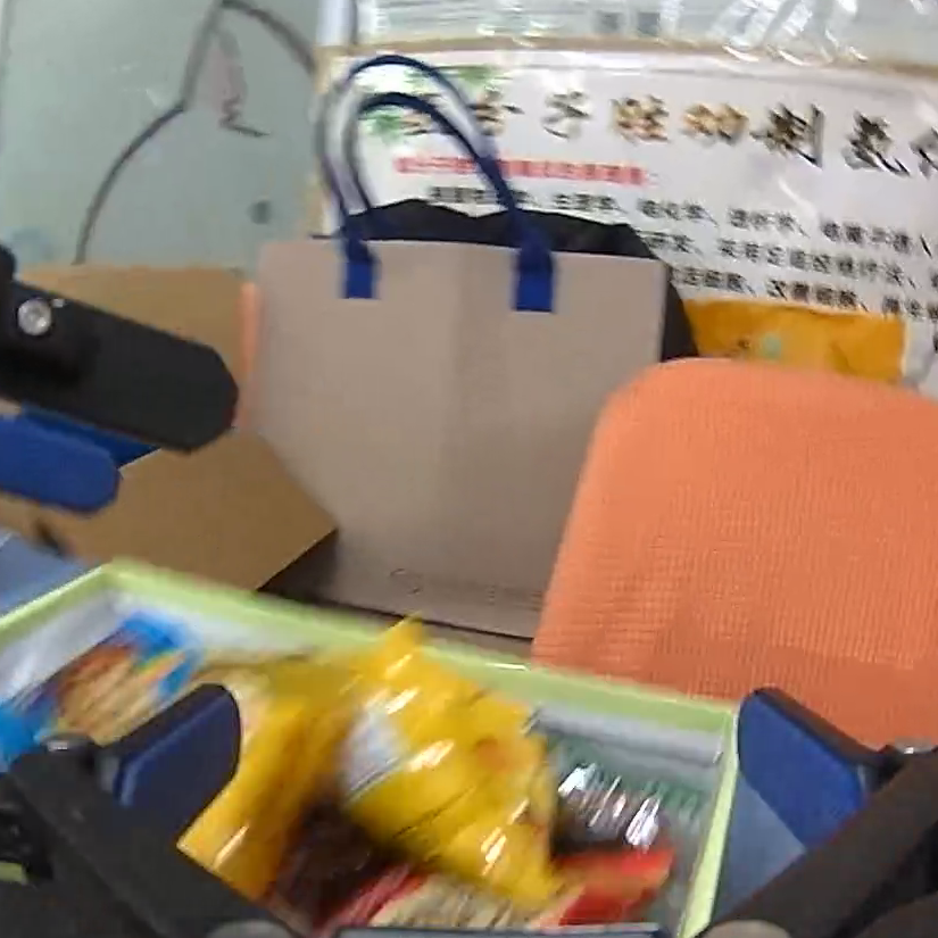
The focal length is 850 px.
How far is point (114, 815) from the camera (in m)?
0.072
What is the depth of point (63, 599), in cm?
32.3
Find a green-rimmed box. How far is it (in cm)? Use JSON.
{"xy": [675, 743], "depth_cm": 28.6}
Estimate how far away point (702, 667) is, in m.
0.638
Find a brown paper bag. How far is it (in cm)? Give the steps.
Location: (429, 409)
Edges: (433, 619), (465, 244)
Size in the image = √((465 - 433)² + (619 - 244)²) = 376 px
Real size ≈ 37.6 cm
Distance = focal length × real size / size in the image = 850 × 37.6 / 376 = 85.0 cm
